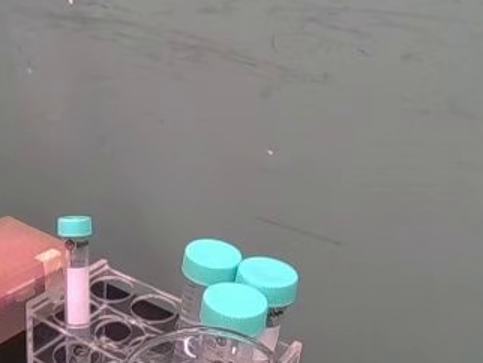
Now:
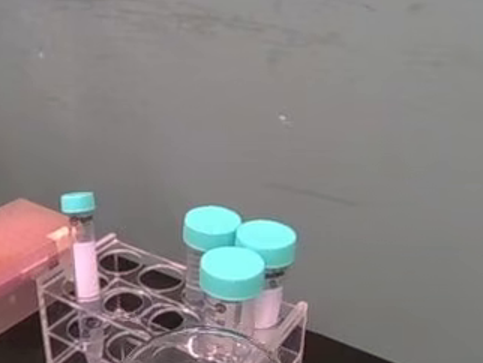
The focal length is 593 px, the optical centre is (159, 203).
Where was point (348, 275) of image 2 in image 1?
[326, 312]
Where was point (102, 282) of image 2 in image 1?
[92, 309]
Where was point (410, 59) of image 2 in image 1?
[400, 104]
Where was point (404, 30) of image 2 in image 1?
[396, 76]
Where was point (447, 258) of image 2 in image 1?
[425, 302]
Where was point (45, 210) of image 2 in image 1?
[33, 231]
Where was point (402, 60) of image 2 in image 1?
[393, 105]
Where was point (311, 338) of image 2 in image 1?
out of view
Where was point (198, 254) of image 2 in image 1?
[197, 287]
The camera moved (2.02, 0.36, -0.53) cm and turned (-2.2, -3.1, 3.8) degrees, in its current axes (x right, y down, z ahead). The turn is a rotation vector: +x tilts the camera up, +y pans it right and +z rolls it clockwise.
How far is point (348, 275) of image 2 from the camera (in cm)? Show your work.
In image 1: (326, 312)
Lens distortion: small
With the camera's turn undone = (326, 312) rotated by (2.2, 3.1, -3.8) degrees = (366, 278)
Disparity in x = 366 − 348 = 18 px
Pixels from centre = 366 − 159 = 207 px
Depth = (focal length × move right − pixels from centre × move ahead) / disparity = (593 × 2.02 − 207 × (-0.53)) / 18 = (1197.86 − (-109.71)) / 18 = 1307.57 / 18 = 72.6 cm
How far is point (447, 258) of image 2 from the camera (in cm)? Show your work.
In image 1: (425, 302)
Lens distortion: small
With the camera's turn undone = (425, 302) rotated by (2.2, 3.1, -3.8) degrees = (468, 262)
Disparity in x = 468 − 447 = 21 px
Pixels from centre = 468 − 159 = 309 px
Depth = (focal length × move right − pixels from centre × move ahead) / disparity = (593 × 2.02 − 309 × (-0.53)) / 21 = (1197.86 − (-163.77)) / 21 = 1361.63 / 21 = 64.8 cm
